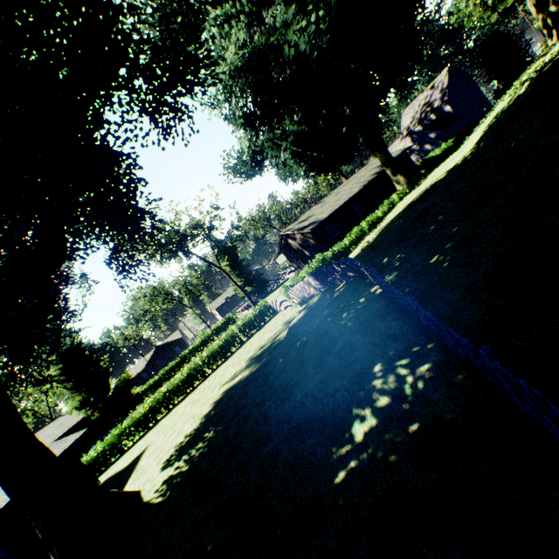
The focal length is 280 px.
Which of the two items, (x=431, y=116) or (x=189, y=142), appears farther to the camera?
(x=431, y=116)

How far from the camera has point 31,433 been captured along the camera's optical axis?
10945mm

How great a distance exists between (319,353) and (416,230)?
6.65 m

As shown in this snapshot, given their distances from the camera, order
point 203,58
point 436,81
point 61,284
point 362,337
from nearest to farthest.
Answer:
point 362,337 < point 203,58 < point 61,284 < point 436,81

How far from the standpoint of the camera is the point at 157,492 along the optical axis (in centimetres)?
1174

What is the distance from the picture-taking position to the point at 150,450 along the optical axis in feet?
59.5

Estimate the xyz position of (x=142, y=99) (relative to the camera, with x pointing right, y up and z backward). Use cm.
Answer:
(-662, 874, -1354)

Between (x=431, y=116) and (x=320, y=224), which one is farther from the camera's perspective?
(x=431, y=116)

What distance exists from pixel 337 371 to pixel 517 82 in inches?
649

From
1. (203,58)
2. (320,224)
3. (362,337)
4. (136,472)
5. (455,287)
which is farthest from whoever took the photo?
(320,224)

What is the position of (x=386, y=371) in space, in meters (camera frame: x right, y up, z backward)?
(2.68, -2.31, -7.00)

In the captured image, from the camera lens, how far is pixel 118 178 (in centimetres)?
1573

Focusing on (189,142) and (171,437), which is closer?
(189,142)

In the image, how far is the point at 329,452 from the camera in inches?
264

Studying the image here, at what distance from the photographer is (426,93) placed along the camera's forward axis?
53.6 m

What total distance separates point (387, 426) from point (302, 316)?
11944 mm

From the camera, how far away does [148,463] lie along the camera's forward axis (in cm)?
1602

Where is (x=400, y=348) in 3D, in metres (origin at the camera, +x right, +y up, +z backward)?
(3.17, -1.82, -7.32)

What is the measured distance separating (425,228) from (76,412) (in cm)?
4757

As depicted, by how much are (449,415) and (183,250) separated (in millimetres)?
38215

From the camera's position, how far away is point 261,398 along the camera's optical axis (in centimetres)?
1246

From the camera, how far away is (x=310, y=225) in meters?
32.6

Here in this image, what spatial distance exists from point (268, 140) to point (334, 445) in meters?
26.5
